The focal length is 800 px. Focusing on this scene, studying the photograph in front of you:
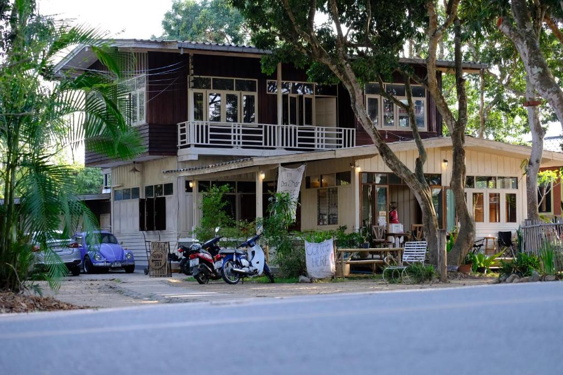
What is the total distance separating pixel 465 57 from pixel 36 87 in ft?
88.8

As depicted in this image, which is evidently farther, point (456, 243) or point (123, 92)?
point (456, 243)

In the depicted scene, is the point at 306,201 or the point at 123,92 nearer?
the point at 123,92

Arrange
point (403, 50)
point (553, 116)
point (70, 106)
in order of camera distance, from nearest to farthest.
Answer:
point (70, 106)
point (403, 50)
point (553, 116)

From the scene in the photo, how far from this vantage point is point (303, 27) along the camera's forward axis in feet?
65.8

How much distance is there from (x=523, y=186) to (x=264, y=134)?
8.84 meters

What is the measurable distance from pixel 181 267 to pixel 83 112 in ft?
21.8

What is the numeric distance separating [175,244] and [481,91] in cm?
1809

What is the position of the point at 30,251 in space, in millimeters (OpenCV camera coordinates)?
(-3621, 920, 11602)

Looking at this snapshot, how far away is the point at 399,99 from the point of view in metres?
29.2

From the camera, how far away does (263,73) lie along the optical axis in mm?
26500

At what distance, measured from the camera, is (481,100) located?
1490 inches

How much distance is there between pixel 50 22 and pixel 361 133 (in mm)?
17868

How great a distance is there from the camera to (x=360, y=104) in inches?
766

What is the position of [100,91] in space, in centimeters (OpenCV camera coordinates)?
(-270, -143, 1198)

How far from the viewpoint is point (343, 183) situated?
24078mm

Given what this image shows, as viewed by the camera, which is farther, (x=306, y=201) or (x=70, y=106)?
(x=306, y=201)

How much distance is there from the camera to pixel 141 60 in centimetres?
2642

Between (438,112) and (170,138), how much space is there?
1023cm

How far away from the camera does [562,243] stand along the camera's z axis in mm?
15516

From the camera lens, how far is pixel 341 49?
790 inches

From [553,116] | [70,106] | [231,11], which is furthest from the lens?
[231,11]

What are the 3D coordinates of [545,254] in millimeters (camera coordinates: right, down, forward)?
(5067, 1286, 15422)
